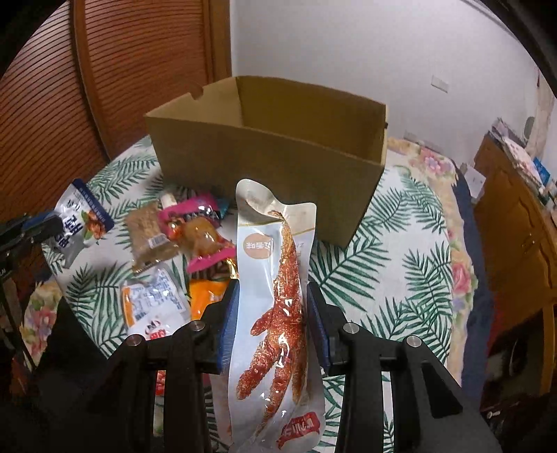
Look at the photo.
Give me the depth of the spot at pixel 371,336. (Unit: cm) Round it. 7 cm or so.
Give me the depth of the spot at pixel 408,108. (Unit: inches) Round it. 53 in or so.
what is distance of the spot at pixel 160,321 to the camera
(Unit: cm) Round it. The camera is 17 cm from the spot at pixel 160,321.
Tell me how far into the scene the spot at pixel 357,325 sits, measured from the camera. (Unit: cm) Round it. Somewhere near 8 cm.
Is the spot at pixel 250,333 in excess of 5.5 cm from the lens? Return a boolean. true
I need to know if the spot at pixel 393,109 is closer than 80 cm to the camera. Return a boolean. false
